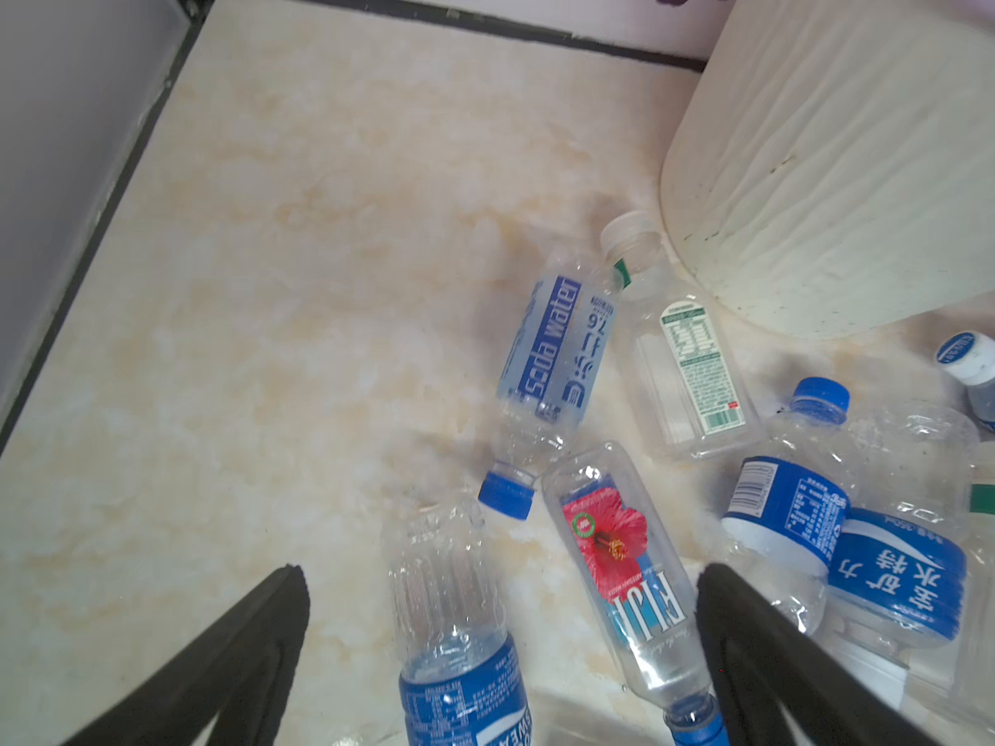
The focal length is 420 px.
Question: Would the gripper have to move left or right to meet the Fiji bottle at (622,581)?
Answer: right

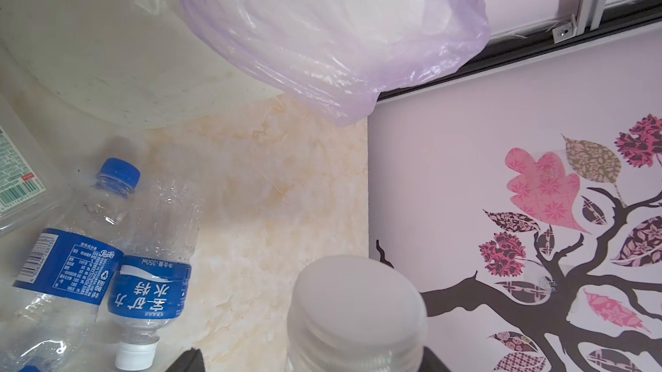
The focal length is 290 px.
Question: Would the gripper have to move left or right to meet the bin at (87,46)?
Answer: left

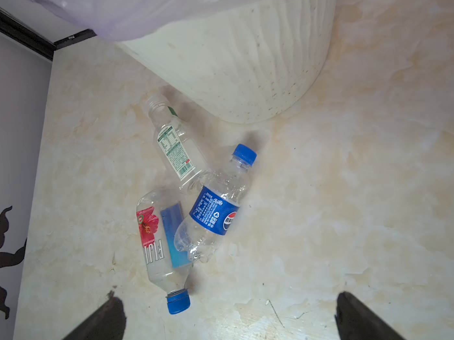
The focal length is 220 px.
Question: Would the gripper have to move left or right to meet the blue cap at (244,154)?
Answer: right

